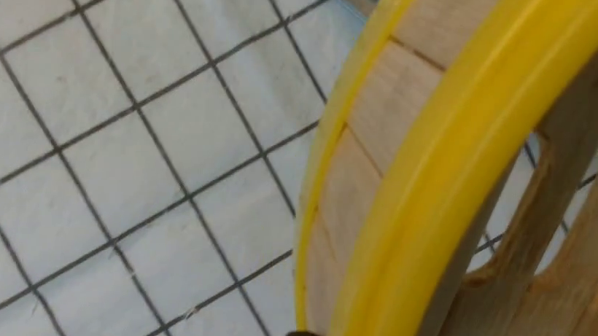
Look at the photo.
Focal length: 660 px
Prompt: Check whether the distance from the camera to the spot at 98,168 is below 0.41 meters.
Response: yep

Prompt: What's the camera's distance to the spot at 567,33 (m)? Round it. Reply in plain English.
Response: It's roughly 0.07 meters from the lens.

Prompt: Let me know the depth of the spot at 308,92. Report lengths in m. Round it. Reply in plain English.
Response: I'd estimate 0.32 meters.

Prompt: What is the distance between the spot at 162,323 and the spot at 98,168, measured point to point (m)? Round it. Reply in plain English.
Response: That's roughly 0.08 meters.

